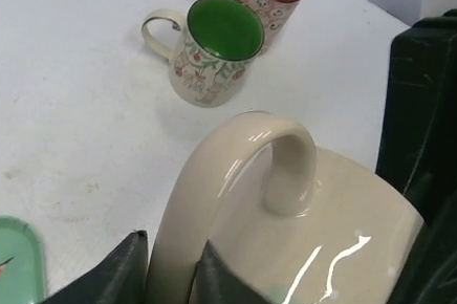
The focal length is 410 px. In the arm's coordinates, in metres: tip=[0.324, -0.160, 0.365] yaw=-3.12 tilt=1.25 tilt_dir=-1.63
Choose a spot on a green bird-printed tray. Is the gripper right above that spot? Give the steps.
Green bird-printed tray: pixel (2, 245)
Where the gripper would land: (169, 244)
Gap right in the picture ≈ -0.121 m
Gap up in the picture ≈ 0.072 m
Picture right, in the arm's axes = (cos(yaw), sin(yaw)) = (cos(-3.12), sin(-3.12)) = (-1.000, -0.022)
Picture up, in the arm's axes = (-sin(yaw), cos(yaw)) = (0.022, -1.000)
Move = gap right * picture right + gap up * picture up = -0.121 * (-1.000, -0.022) + 0.072 * (0.022, -1.000) = (0.123, -0.069) m
Goal = tip + move = (0.324, -0.160) + (0.123, -0.069) = (0.447, -0.229) m
Distance to move = sqrt(0.123^2 + (-0.069)^2) = 0.141 m
Lined up (within 0.02 m)? 0.141 >= 0.02, so no
